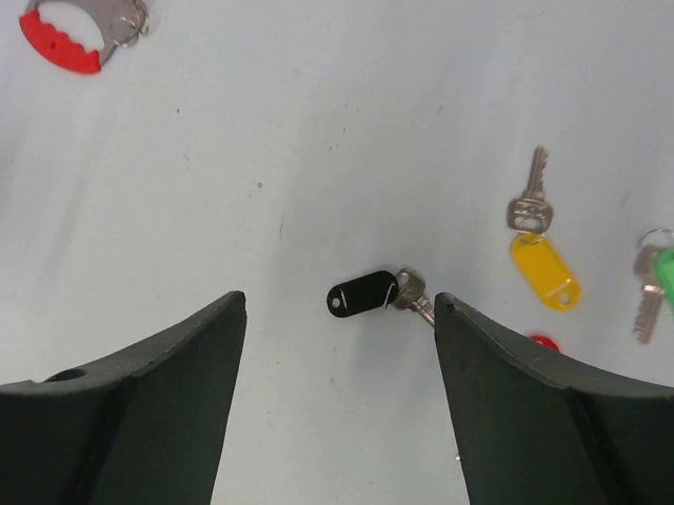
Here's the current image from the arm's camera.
1. From this vantage point, how far off is the surface at x=191, y=283, in cm?
30.3 cm.
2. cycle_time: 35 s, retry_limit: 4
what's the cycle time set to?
35 s
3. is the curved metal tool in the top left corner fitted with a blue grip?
No, the grip is red.
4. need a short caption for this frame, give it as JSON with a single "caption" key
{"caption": "Tagged keys scattered on a pale surface below a gripper"}
5. The surface at x=25, y=80 nearer to the lens than the black key at x=363, y=294?
No.
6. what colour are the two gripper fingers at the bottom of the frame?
The gripper fingers are black.
